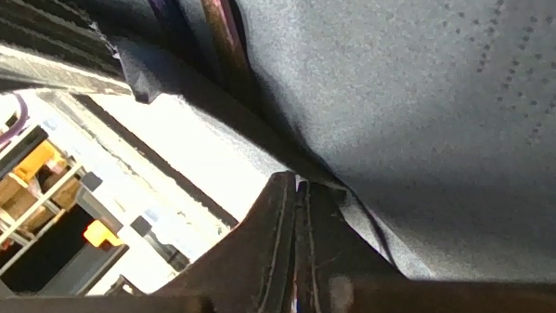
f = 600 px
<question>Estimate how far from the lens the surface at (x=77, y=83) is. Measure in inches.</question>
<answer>6.5 inches</answer>
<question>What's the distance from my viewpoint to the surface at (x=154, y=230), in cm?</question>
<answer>85.6 centimetres</answer>
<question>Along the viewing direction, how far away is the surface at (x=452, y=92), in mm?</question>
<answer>76 millimetres</answer>
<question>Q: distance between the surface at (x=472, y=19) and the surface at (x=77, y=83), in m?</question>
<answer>0.128 metres</answer>
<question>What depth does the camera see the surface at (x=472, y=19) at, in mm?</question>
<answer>63 millimetres</answer>
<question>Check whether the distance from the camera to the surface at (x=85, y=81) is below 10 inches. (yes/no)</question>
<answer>Yes</answer>
